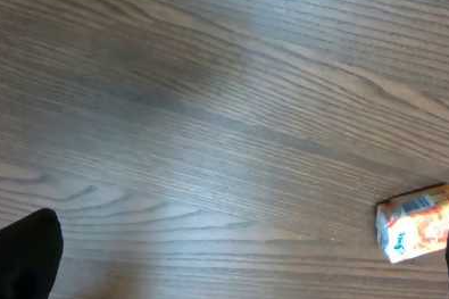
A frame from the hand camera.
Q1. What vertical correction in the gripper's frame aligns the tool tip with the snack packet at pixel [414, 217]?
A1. down by 6.4 inches

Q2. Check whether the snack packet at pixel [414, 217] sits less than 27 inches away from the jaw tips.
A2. yes

